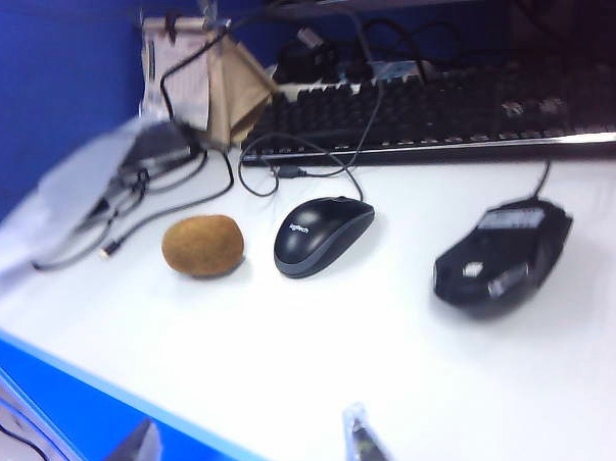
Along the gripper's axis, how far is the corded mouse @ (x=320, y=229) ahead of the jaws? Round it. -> About 0.27 m
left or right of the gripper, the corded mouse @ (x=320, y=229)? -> Right
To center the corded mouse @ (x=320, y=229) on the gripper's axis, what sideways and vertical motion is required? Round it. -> 0.02 m right, 0.11 m down
